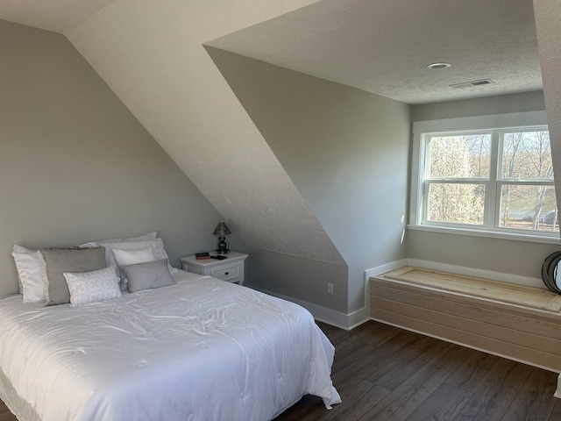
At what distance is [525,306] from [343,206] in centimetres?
169

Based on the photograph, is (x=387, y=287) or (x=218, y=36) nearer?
(x=218, y=36)

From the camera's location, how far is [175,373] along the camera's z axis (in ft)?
6.09

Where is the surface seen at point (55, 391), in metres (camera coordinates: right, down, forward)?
(-1.04, 0.84, 1.80)

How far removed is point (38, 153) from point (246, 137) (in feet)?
5.42

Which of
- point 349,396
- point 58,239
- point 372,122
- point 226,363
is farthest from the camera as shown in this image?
point 372,122

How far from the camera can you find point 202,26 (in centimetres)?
222

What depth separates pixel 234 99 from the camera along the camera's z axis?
2652 millimetres

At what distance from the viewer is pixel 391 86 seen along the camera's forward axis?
3459mm

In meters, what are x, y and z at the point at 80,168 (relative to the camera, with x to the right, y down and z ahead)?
(-1.69, -0.35, 3.28)

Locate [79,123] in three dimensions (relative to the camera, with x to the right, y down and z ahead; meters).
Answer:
(-1.69, -0.73, 3.26)

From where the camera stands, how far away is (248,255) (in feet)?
15.1

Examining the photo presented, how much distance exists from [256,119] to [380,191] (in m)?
1.88

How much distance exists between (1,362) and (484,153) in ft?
14.7

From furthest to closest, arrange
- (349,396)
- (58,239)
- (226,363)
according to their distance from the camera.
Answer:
1. (58,239)
2. (349,396)
3. (226,363)

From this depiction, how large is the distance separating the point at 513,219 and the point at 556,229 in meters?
0.37

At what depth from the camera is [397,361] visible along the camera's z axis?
3.18 meters

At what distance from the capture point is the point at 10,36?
2842 millimetres

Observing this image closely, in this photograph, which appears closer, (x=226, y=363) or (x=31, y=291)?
(x=226, y=363)

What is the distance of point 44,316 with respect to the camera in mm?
2479

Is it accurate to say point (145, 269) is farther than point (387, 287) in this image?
No

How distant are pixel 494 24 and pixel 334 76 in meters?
1.32

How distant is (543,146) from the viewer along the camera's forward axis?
3734 mm
